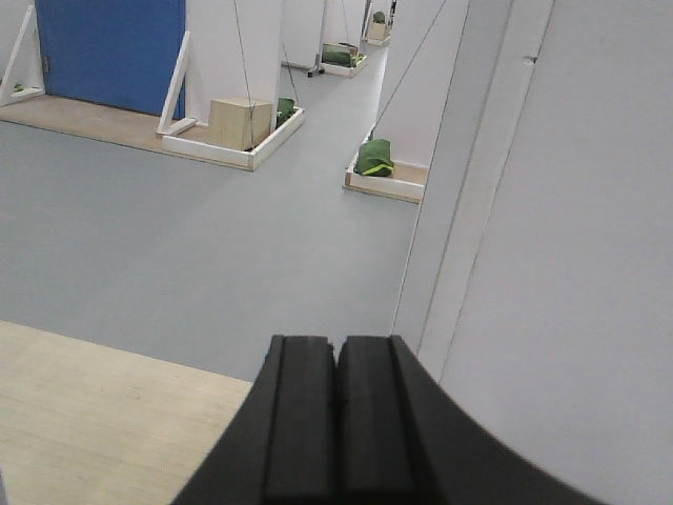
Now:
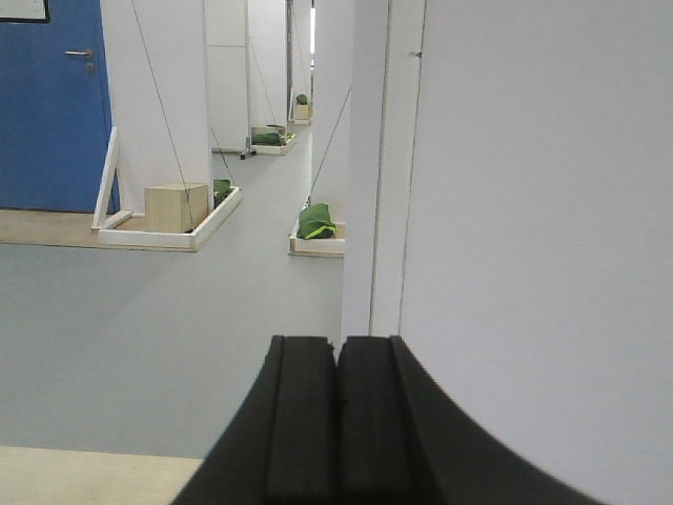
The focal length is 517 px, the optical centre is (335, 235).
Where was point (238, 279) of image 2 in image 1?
[290, 206]
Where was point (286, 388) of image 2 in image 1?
on the gripper
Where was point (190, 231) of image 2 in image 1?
[250, 150]
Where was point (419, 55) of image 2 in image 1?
[533, 60]
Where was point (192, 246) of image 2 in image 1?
[250, 165]
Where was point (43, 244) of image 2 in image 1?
[110, 141]
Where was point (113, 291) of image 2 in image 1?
[171, 200]
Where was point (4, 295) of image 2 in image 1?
[71, 188]
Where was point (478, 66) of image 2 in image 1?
[599, 83]
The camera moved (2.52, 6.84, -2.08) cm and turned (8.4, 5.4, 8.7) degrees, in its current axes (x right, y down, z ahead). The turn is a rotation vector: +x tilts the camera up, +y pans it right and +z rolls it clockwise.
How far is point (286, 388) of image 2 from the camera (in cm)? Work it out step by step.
Same point in image 1: it moves with the camera, so can't triangulate
Depth ~ 9.2 cm
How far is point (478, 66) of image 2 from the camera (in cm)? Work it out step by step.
Same point in image 1: (599, 83)
Lens distortion: small
Without the rotation = (599, 83) rotated by (-8.4, -5.4, -8.7) degrees = (514, 135)
Shift in y = 135 - 66 = 69 px
Pixels from centre = 135 - 235 = -100 px
Depth = (focal length * move down - pixels from centre * move ahead) / shift = (517 * 6.84 - (-100) * (-2.08)) / 69 = (3536.28 - 208) / 69 = 3328.28 / 69 = 48.2 cm
